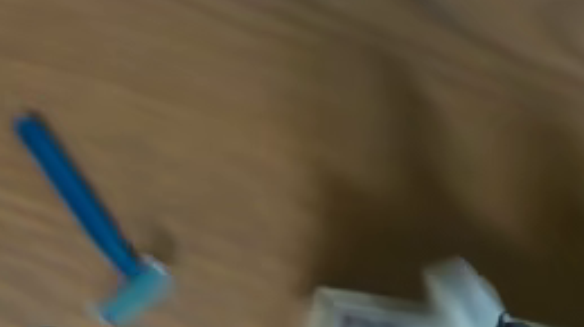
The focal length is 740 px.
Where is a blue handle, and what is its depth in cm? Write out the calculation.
Position in the image: (32, 134)
Edges: (22, 115), (134, 274)
Span in pixels = sqrt((134 - 22)**2 + (274 - 115)**2) = 194 px
True span ~ 10.3 cm
Depth = focal length * true span / span in pixels = 740 * 10.3 / 194 = 39.3 cm
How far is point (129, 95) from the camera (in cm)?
40.4
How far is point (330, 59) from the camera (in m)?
0.421
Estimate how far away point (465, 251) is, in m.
0.393
